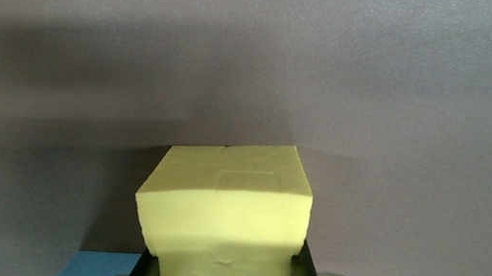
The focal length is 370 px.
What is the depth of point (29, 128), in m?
0.189
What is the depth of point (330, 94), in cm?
17.7
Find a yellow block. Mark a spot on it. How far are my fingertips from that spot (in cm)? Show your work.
Where the fingertips would meet: pixel (228, 253), depth: about 16.4 cm
Yellow block: pixel (223, 212), depth: about 12.8 cm
Ahead = object depth - fingertip depth = 12.8 - 16.4 = -3.6 cm
Right of the fingertips: about 0.1 cm
Down from the fingertips: about -2.7 cm
Straight-line distance = sqrt(ahead^2 + right^2 + down^2) = sqrt((-3.6)^2 + 0.1^2 + (-2.7)^2) = 4.5 cm
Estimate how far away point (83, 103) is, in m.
0.184
